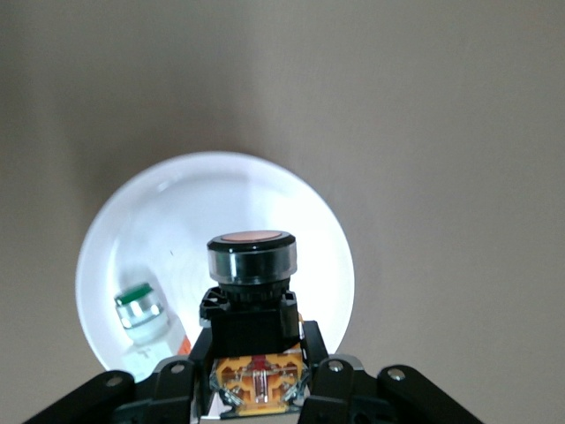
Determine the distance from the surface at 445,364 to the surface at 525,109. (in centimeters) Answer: approximately 20.5 cm
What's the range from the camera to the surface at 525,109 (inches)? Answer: approximately 9.9 in
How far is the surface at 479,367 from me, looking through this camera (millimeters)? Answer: approximately 272 mm
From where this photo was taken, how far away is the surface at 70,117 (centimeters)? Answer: approximately 22.3 cm
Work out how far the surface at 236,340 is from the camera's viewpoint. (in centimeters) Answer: approximately 13.0 cm
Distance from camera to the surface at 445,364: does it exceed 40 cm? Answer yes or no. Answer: no
